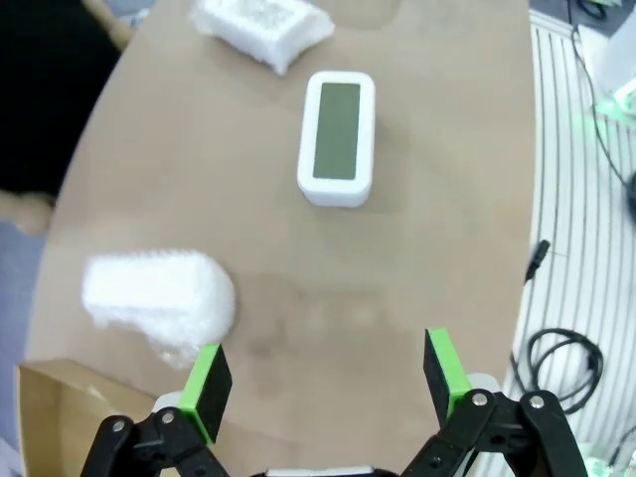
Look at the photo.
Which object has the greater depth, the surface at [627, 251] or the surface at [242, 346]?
surface at [627, 251]
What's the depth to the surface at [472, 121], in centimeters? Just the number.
38
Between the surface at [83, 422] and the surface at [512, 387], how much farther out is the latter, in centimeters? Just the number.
8
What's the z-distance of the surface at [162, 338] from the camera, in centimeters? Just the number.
29
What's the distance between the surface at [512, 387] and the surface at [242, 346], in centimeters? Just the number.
37
